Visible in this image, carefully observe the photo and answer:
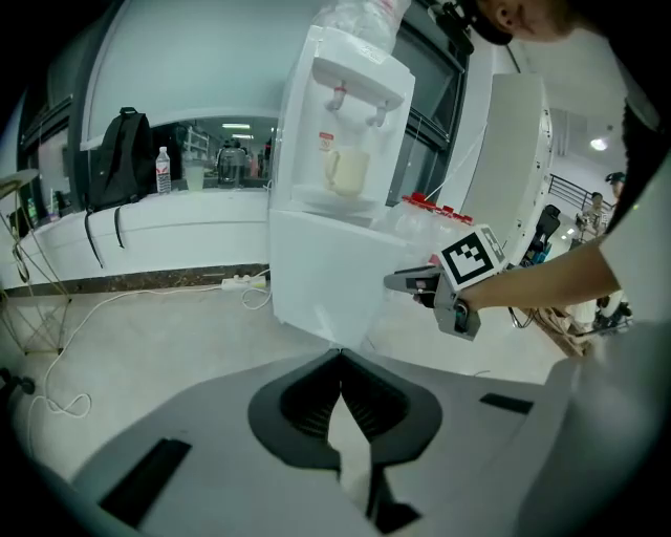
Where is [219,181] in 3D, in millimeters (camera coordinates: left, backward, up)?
(513, -541, 380)

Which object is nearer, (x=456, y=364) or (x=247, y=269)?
(x=456, y=364)

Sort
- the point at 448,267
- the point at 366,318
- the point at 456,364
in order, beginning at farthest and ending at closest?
1. the point at 456,364
2. the point at 366,318
3. the point at 448,267

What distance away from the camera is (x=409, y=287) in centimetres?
24.9

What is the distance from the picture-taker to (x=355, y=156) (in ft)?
0.905

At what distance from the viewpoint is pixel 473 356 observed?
1.668ft

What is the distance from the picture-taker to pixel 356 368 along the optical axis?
0.279 feet

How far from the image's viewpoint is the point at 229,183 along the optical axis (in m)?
0.559

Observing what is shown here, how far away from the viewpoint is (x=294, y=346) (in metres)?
0.463

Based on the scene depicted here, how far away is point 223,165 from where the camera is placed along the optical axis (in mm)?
509

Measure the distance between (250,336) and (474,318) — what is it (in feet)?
1.900

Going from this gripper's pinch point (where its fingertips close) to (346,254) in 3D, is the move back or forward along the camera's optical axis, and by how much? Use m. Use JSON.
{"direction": "forward", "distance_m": 0.208}

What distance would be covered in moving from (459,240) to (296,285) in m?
0.360

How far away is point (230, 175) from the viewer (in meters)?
0.546

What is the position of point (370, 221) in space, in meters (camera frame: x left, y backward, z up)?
(-0.095, -0.443, 0.138)

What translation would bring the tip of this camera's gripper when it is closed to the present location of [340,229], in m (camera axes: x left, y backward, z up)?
(0.004, -0.190, 0.131)

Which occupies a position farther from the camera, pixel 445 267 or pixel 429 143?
pixel 429 143

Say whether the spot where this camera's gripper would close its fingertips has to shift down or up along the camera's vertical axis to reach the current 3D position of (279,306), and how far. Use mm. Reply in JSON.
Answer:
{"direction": "down", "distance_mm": 58}

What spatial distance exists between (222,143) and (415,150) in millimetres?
1448

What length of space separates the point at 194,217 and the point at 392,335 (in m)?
0.881

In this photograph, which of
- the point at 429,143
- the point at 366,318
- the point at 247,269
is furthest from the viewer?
the point at 429,143

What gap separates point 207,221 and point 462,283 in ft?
2.454

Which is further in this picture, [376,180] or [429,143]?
[429,143]

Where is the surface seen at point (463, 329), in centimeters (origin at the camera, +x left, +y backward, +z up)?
(-19.1, -19.5, -9.2)

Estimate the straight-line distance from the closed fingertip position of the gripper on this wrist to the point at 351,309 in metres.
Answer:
0.266

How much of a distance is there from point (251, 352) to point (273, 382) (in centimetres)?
46.4

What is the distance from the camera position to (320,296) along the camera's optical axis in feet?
1.275
